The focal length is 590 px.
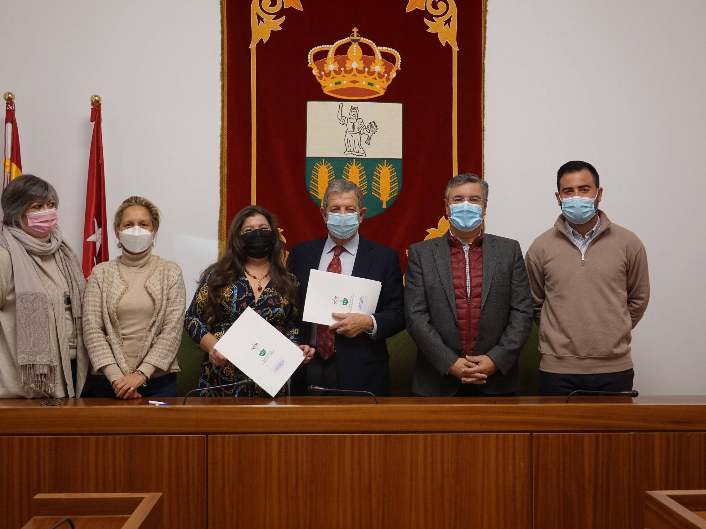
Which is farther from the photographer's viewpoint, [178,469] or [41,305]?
[41,305]

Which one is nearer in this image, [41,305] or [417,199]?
[41,305]

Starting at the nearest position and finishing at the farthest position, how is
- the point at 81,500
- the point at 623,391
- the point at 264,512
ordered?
1. the point at 81,500
2. the point at 264,512
3. the point at 623,391

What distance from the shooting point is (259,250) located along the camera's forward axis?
2514 millimetres

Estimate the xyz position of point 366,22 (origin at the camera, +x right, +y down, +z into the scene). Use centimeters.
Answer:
(8, -149, 364)

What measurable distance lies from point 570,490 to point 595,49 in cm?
289

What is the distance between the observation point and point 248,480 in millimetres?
1887

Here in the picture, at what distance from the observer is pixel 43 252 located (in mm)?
2488

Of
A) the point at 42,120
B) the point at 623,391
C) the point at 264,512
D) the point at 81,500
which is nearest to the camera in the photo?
the point at 81,500

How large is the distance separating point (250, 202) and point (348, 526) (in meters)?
2.18

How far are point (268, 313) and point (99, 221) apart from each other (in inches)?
62.2

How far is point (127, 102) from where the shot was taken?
3587mm

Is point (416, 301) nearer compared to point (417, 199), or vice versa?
point (416, 301)

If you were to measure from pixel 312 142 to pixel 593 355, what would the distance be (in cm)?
204

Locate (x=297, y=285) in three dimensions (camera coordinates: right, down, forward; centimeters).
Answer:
(-24, 9, 256)

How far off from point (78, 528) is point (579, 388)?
194 centimetres

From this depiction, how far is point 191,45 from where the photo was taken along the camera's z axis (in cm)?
361

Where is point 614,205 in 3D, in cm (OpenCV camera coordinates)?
(165, -37, 374)

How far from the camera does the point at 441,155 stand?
3627mm

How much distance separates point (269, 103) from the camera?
142 inches

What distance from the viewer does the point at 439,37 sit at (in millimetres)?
3662

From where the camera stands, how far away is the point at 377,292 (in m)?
2.49

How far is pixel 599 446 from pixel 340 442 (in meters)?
0.85
